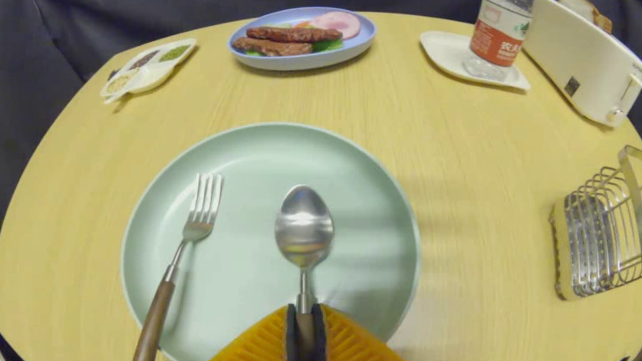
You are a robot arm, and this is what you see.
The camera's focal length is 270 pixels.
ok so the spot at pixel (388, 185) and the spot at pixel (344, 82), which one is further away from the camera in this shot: the spot at pixel (344, 82)
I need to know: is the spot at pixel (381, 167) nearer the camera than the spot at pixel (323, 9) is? yes
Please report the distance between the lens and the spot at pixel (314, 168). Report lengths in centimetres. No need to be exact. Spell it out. twenty-one centimetres
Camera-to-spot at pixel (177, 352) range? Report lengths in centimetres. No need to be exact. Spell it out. twelve centimetres
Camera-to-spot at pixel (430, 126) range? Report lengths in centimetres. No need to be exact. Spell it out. twenty-five centimetres
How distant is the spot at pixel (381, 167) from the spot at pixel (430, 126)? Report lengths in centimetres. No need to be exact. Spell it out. ten centimetres
